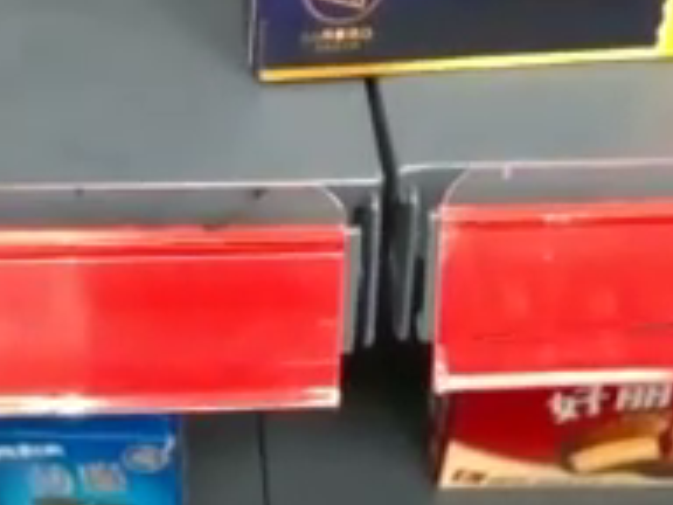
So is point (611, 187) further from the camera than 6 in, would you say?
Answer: yes
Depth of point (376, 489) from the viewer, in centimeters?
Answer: The distance between the lens and point (376, 489) is 65.7 cm.
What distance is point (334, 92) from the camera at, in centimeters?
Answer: Along the camera's viewing axis, point (334, 92) is 25.5 cm out.
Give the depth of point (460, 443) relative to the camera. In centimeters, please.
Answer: In this image, the depth of point (460, 443) is roughly 64.6 cm.
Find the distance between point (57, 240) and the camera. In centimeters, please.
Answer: Point (57, 240) has a depth from the camera of 22.7 cm.
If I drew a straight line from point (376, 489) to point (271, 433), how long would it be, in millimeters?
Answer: The actual distance between point (376, 489) and point (271, 433) is close to 71 mm.
